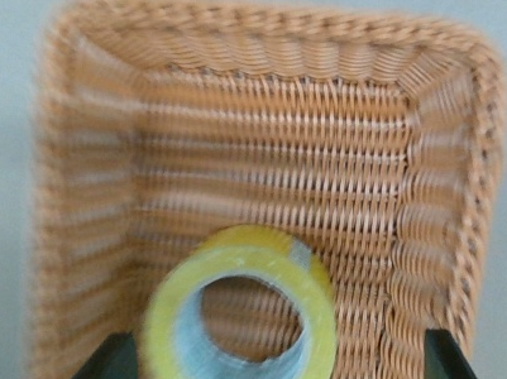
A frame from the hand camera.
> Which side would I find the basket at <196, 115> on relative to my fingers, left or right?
left
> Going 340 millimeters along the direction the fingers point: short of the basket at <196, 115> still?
no
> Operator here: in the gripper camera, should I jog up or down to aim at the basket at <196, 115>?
up
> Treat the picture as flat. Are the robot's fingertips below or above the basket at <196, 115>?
below
